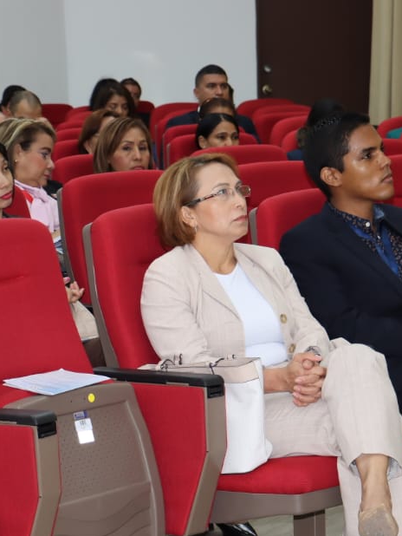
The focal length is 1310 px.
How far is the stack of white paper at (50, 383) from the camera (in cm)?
293.9
